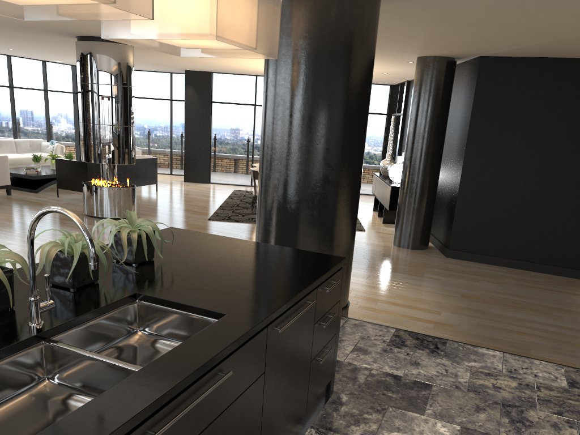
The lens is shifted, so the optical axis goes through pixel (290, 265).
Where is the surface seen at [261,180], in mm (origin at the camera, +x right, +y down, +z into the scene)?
(-221, -669, 3937)

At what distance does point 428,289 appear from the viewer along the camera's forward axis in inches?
227

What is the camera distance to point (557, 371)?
137 inches

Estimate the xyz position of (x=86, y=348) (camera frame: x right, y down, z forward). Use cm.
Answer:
(-74, 30, 181)

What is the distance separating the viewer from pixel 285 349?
6.91 ft

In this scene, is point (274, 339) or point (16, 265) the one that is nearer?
point (274, 339)

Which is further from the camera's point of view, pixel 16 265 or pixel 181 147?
pixel 181 147

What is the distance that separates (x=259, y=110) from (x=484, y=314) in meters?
9.06

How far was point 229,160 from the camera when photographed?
12923 millimetres

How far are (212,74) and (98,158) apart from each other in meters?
5.49

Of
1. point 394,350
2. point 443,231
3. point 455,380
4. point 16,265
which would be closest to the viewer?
point 455,380

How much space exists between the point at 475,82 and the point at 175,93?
30.3 ft

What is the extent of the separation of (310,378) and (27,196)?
895 cm

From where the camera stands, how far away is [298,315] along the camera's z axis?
212 centimetres

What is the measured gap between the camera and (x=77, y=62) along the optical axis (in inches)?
299

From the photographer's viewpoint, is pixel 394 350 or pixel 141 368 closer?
pixel 141 368

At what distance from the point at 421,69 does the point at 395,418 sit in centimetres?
567

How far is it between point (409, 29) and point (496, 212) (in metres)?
2.94

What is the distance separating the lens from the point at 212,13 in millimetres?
1821

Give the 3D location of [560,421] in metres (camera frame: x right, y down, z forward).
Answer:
(1.56, 0.90, 2.88)

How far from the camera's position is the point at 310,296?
2.29m

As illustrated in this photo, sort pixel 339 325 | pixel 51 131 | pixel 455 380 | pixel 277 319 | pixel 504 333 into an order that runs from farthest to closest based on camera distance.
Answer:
pixel 51 131, pixel 504 333, pixel 455 380, pixel 339 325, pixel 277 319

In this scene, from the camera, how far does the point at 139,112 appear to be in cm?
1380
